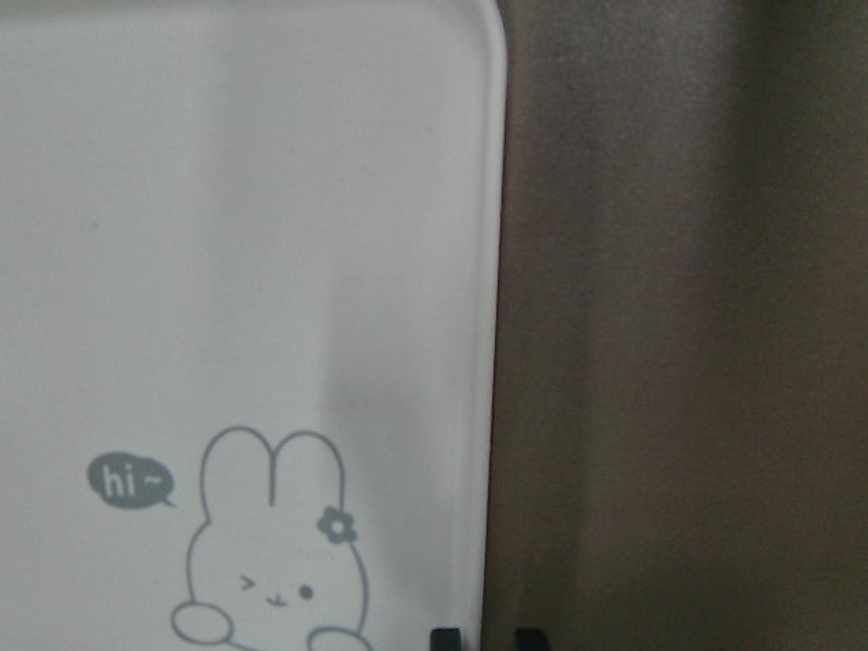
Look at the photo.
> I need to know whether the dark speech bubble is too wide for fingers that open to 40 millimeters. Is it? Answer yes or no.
No
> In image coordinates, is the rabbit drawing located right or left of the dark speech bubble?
Right
